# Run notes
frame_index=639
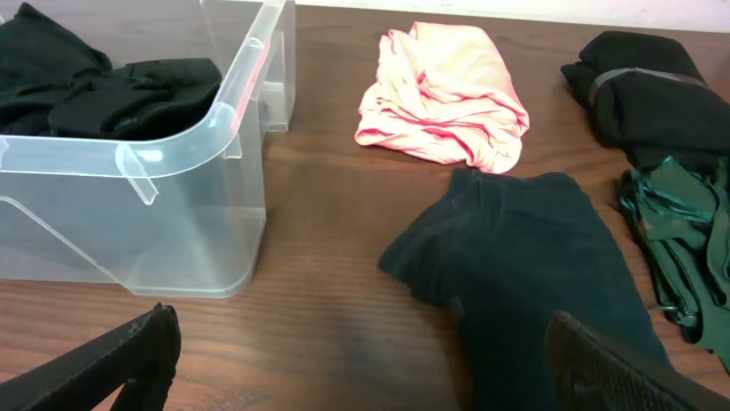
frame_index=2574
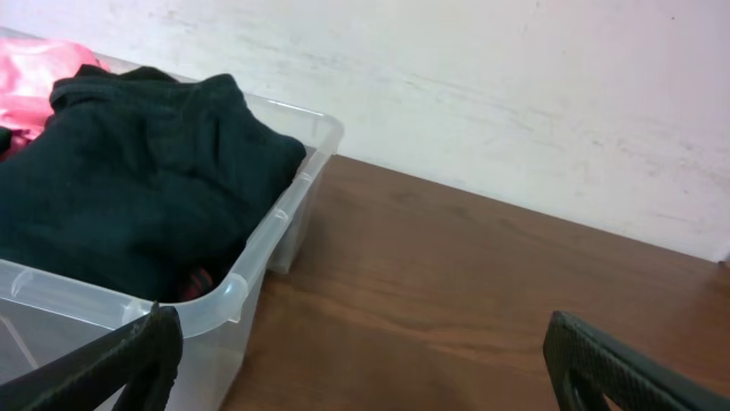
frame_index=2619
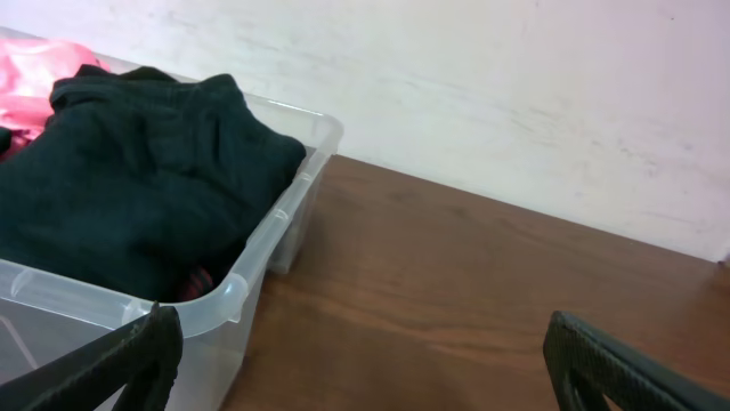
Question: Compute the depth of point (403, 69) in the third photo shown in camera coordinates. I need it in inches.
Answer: 22 inches

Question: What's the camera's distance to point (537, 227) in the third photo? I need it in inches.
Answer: 22 inches

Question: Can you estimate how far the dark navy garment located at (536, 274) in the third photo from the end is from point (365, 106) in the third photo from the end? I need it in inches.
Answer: 8 inches

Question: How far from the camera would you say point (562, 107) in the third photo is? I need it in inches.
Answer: 21 inches

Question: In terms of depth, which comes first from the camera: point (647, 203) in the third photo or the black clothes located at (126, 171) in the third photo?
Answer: The black clothes located at (126, 171) in the third photo

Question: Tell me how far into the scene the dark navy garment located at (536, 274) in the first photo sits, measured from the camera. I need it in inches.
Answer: 8 inches

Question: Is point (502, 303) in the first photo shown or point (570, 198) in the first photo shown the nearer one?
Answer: Point (502, 303) in the first photo shown

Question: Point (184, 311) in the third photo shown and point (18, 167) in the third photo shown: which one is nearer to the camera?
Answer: Point (184, 311) in the third photo shown

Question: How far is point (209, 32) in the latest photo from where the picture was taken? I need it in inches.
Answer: 23 inches

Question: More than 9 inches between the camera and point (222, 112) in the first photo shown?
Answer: No

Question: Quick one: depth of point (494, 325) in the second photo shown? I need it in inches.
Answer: 14 inches

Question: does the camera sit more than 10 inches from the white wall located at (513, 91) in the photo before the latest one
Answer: Yes

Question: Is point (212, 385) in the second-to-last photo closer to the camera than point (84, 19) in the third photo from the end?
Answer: Yes

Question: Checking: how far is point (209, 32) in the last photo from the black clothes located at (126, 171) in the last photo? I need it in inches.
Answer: 18 inches

